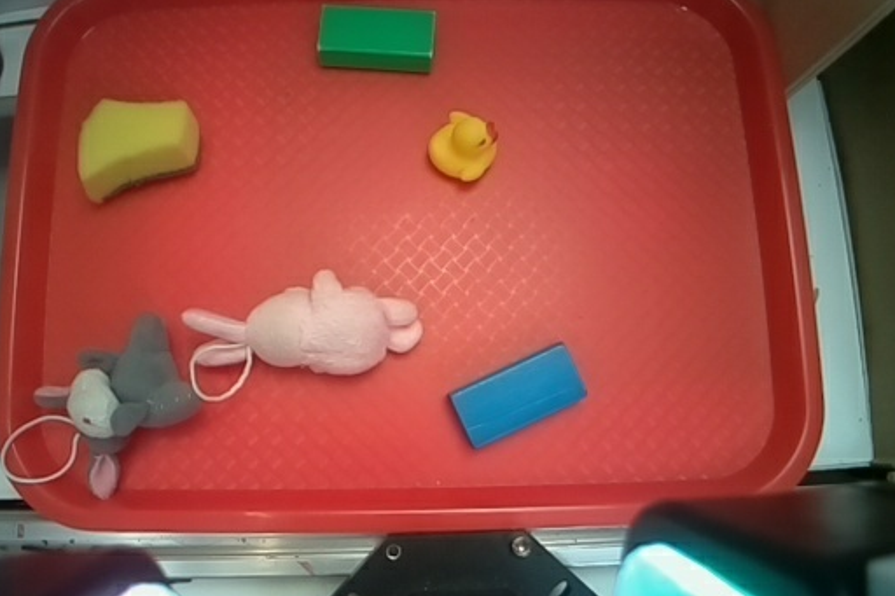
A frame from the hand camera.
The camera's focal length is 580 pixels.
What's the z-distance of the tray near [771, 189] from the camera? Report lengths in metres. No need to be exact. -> around 0.29 m
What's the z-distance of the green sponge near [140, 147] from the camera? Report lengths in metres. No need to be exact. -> around 0.27 m
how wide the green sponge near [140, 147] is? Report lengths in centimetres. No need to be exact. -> around 4 cm
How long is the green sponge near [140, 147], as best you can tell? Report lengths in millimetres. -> around 59 mm
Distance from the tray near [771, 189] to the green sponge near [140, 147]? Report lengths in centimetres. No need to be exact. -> around 32 cm
